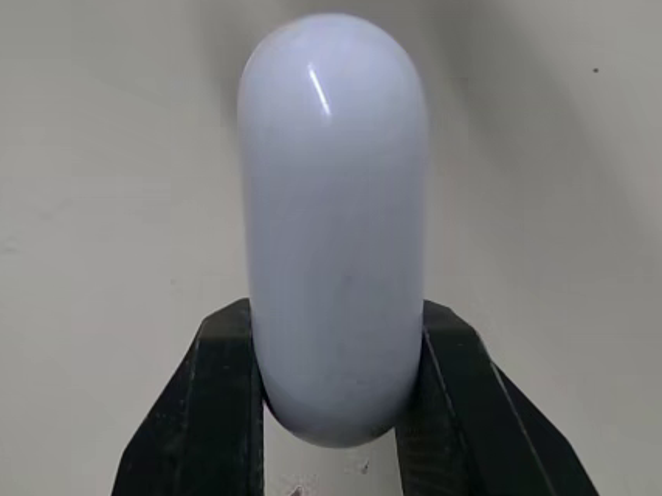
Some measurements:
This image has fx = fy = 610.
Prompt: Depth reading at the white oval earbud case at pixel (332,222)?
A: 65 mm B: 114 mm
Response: A: 65 mm

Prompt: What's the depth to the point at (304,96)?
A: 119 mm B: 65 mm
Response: B: 65 mm

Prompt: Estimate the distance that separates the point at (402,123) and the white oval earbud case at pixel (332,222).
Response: 13 mm

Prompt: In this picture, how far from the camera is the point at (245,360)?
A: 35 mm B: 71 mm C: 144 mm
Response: B: 71 mm

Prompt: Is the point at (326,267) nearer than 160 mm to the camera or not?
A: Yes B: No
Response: A: Yes

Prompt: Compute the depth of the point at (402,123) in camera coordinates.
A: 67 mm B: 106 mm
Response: A: 67 mm

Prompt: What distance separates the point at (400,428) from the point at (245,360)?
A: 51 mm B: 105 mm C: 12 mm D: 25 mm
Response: D: 25 mm

